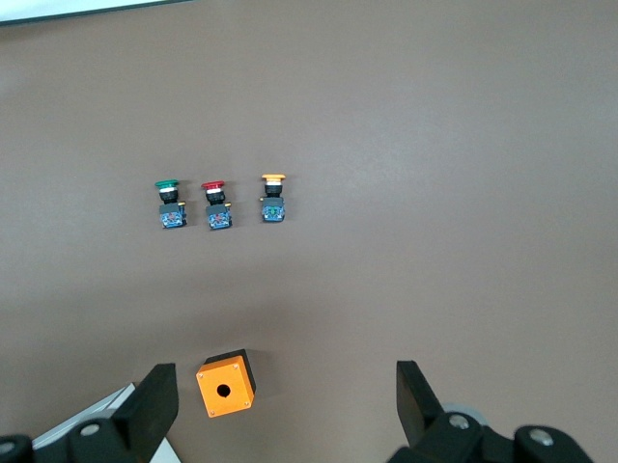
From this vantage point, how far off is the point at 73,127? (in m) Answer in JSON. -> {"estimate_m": 0.631}
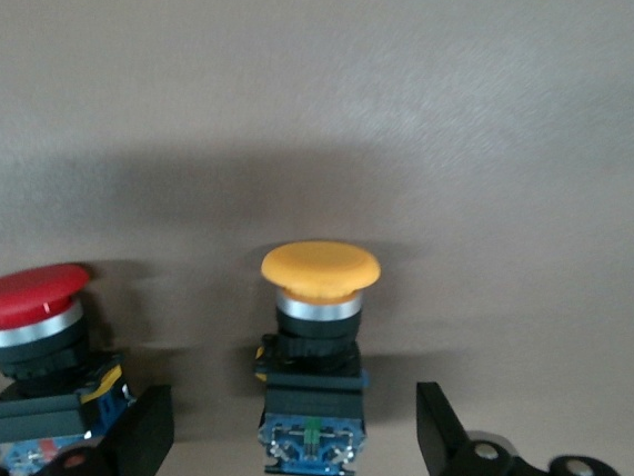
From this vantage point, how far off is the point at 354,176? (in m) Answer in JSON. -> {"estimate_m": 0.156}
